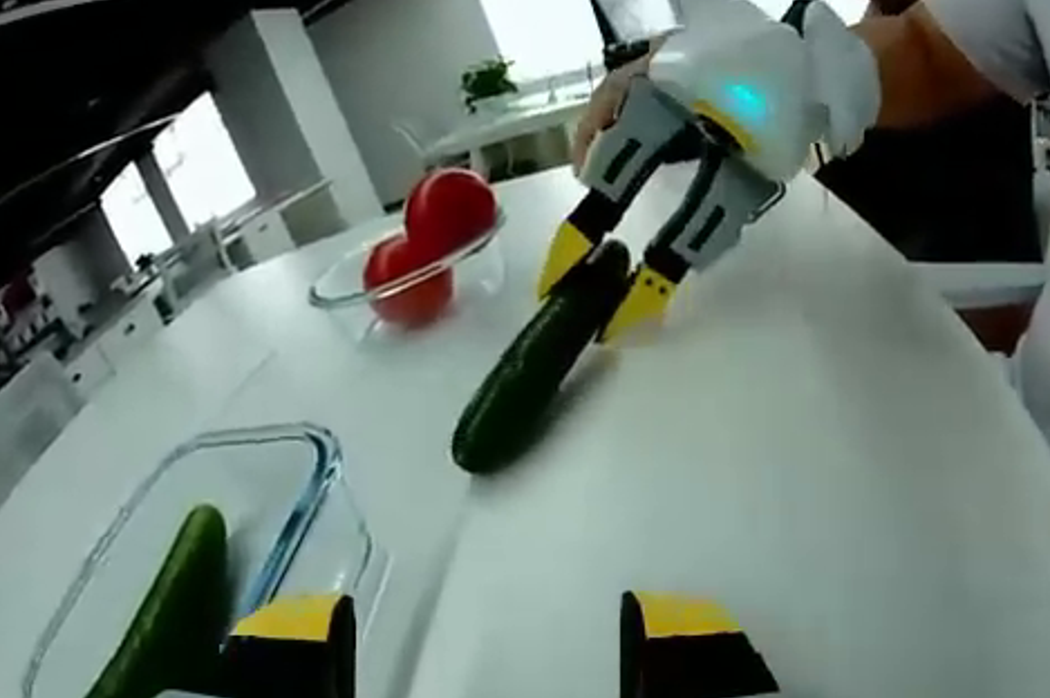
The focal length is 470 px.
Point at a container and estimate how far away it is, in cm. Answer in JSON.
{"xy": [274, 479], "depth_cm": 27.1}
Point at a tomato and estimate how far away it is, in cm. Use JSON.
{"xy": [453, 202], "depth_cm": 31.3}
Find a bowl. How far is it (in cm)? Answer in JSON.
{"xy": [339, 300], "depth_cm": 30.1}
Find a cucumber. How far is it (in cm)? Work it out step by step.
Location: (502, 419)
Endpoints: (515, 338), (567, 373)
Apparent size = √((567 − 515)² + (373 − 338)²) = 63 px
True size ≈ 3.1 cm
Distance = focal length × true size / apparent size = 470 × 3.1 / 63 = 23.1 cm
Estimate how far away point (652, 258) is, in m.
0.23
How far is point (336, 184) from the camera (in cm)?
365.4
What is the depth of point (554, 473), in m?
0.20
